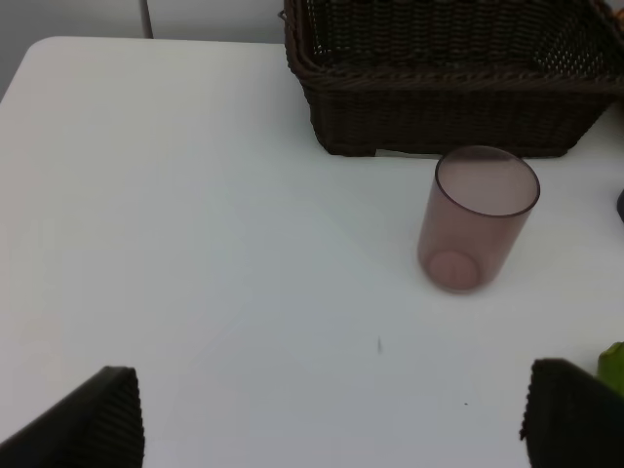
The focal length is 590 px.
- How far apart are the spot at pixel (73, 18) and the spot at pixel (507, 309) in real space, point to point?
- 0.555 meters.
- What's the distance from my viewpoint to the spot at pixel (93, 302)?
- 0.424 meters.
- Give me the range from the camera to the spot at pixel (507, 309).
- 0.439 meters.
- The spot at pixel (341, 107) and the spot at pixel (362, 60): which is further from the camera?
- The spot at pixel (362, 60).
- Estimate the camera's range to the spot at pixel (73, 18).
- 0.664 meters.
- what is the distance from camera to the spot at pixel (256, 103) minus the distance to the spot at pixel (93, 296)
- 0.155 meters.
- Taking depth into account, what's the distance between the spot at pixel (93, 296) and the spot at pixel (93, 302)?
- 0.005 meters.
